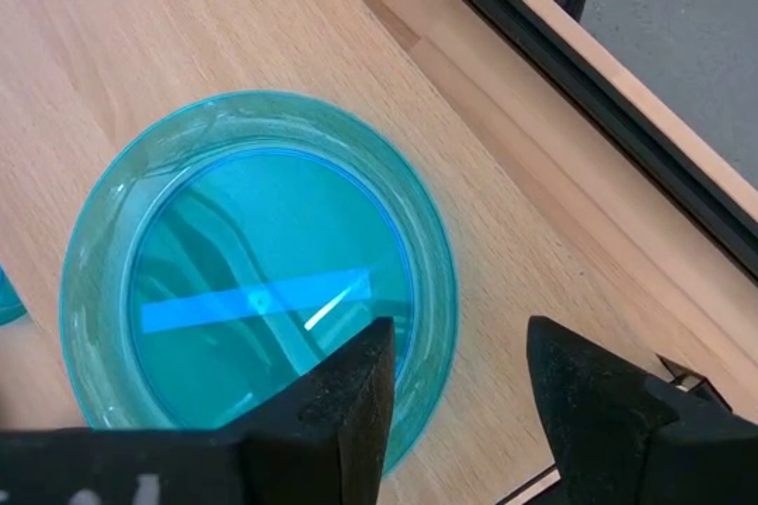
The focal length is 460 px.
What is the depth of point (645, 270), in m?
0.295
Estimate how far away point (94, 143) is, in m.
0.197
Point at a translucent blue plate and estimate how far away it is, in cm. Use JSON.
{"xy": [260, 236], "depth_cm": 18.0}
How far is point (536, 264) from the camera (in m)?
0.164
